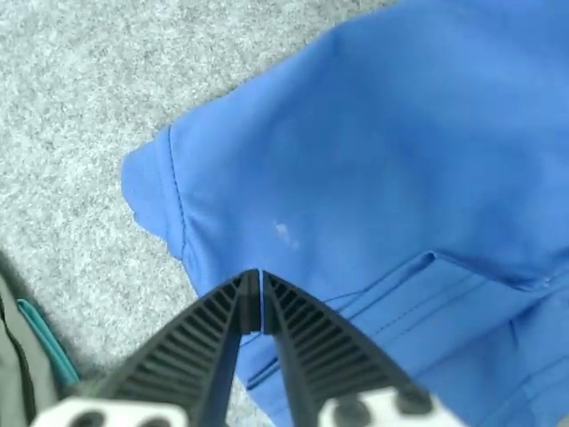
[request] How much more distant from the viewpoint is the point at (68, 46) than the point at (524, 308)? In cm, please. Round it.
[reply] Approx. 4 cm.
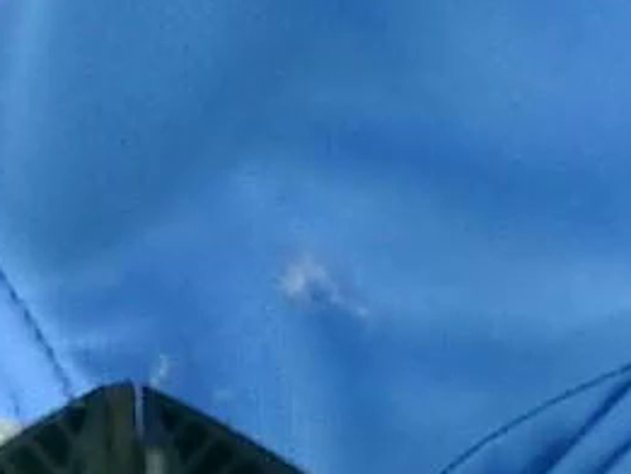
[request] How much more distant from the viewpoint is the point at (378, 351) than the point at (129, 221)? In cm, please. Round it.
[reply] Approx. 2 cm.
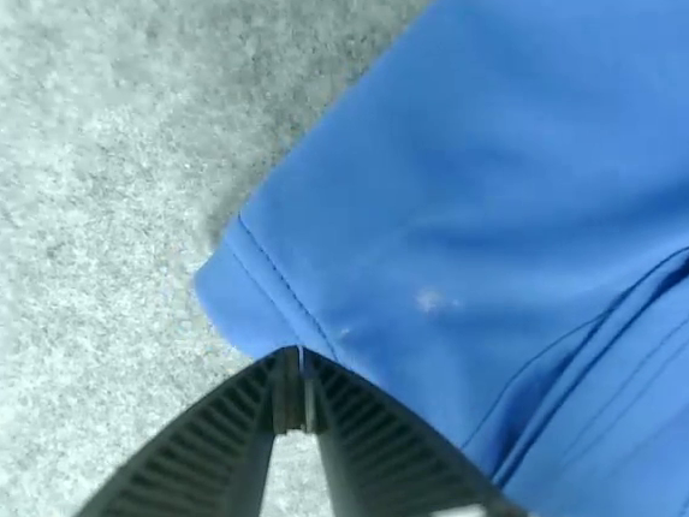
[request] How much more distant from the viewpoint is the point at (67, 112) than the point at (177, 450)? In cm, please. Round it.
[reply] Approx. 8 cm.
